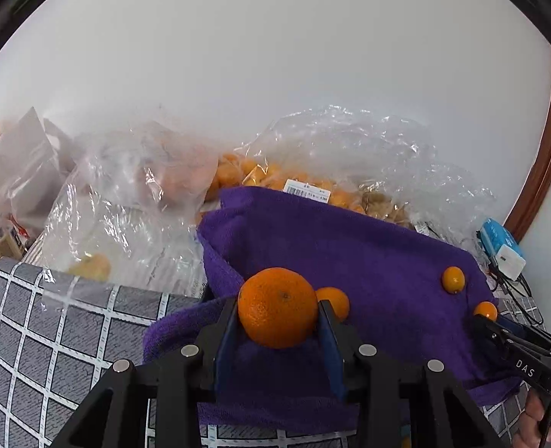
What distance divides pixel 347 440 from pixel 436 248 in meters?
0.254

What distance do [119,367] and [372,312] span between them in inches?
7.64

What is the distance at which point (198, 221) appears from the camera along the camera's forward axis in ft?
0.659

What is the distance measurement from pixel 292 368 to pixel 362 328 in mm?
80

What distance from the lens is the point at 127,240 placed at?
0.591 ft

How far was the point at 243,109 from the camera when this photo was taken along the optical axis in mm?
328

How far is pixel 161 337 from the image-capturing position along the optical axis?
9.8 centimetres

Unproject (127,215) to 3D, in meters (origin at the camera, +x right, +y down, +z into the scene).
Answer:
(-0.137, -0.011, 0.188)

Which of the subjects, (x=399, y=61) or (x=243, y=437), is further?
(x=399, y=61)

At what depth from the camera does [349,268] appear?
0.228 meters

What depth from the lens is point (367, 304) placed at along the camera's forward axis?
19.4 centimetres

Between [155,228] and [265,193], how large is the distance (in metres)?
0.118

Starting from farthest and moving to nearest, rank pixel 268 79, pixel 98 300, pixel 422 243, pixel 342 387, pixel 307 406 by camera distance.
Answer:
pixel 268 79 → pixel 422 243 → pixel 98 300 → pixel 307 406 → pixel 342 387

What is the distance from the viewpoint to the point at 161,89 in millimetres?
300

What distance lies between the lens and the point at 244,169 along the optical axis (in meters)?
0.298

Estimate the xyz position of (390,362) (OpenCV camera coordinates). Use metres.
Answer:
(0.039, 0.046, 0.062)

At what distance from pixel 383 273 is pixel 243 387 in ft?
0.622

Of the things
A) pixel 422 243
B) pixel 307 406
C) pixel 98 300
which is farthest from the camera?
pixel 422 243

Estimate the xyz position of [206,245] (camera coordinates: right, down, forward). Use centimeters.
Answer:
(-4.8, 1.5, 15.9)

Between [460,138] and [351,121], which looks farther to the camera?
[460,138]

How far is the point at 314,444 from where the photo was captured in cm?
9.5

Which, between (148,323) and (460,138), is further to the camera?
(460,138)

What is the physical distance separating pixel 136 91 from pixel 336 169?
0.348 meters
